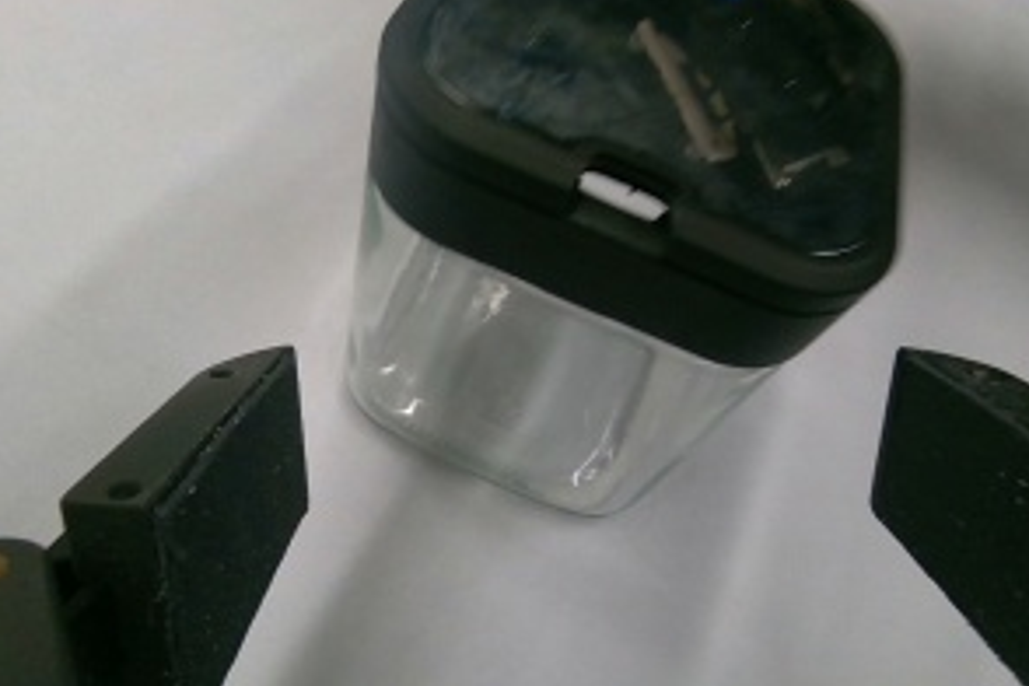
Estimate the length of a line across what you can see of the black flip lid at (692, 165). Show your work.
Actual span ~ 7.4 cm
Endpoints: (372, 144), (899, 179)
Span in pixels = sqrt((899 - 372)**2 + (179 - 144)**2) = 528 px
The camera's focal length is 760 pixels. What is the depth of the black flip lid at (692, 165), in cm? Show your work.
Distance from the camera = focal length * actual span / span in pixels = 760 * 7.4 / 528 = 10.7 cm
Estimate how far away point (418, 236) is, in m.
0.10
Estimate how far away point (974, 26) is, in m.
0.33
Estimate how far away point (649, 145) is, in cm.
9.8
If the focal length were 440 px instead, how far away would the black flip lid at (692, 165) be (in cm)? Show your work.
Distance from the camera = focal length * actual span / span in pixels = 440 * 7.4 / 528 = 6.2 cm
